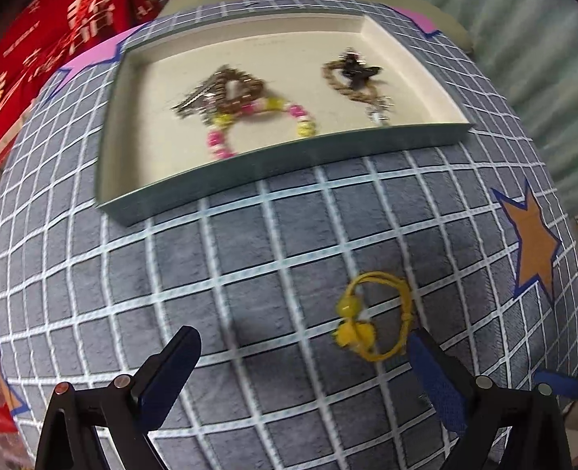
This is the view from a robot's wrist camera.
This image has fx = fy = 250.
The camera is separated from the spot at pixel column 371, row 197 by 16.1 cm.
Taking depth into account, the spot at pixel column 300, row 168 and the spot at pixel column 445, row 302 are 13.5 cm apart.
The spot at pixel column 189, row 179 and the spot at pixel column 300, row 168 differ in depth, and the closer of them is the spot at pixel column 189, row 179.
